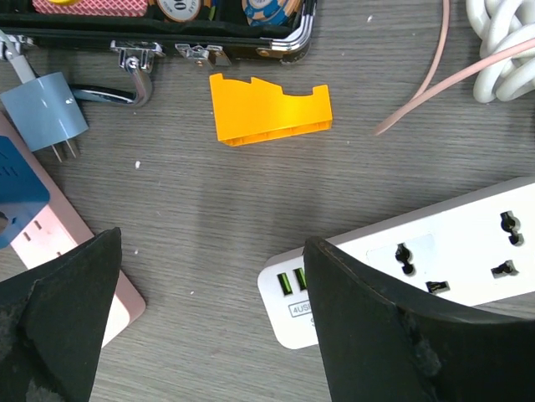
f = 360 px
Tell me the sideways distance I'd have to cover to line up with the white power strip near (478, 249). Report lengths in centimeters. Roughly is fine.
=> 13 cm right
I'm aiming for the orange block near (259, 115): left or right from here?
=> Right
What is the remaining forward travel for the fingers to reach the white power strip near (478, 249) in centimeters? Roughly is fine.
=> Roughly 1 cm
Quick check: fingertips to the orange block near (259, 115), along the approach axis, how far in centimeters? Roughly is fine.
=> Roughly 8 cm
